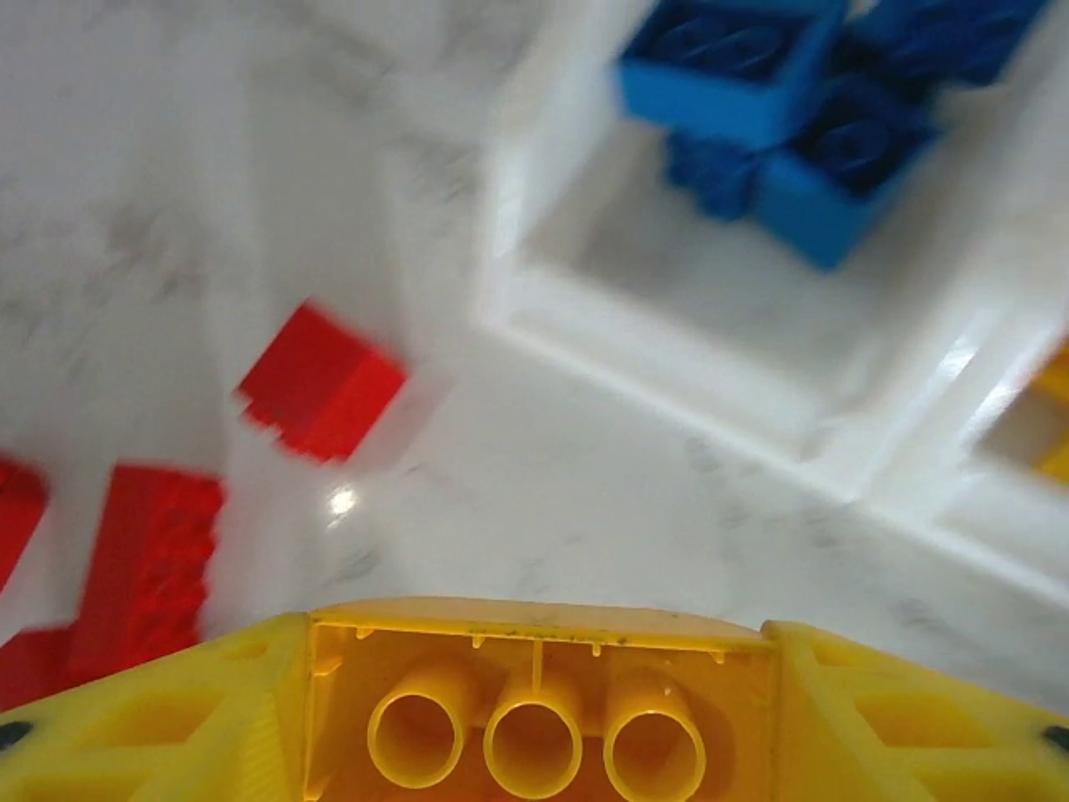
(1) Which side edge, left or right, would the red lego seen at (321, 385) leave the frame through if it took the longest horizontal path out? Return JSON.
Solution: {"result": "right"}
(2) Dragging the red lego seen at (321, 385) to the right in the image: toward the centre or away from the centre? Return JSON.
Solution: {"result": "toward the centre"}
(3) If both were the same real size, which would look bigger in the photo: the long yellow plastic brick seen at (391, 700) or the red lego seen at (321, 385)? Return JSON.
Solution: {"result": "the long yellow plastic brick"}
